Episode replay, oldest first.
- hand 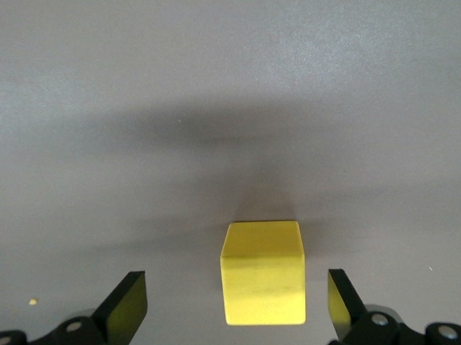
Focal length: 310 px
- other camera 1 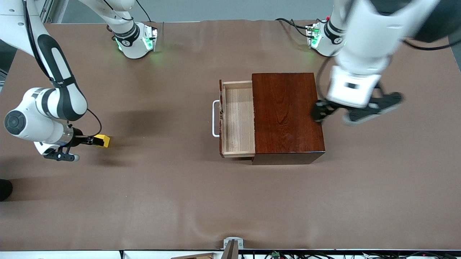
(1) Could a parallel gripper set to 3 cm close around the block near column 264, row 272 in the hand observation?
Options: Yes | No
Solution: No
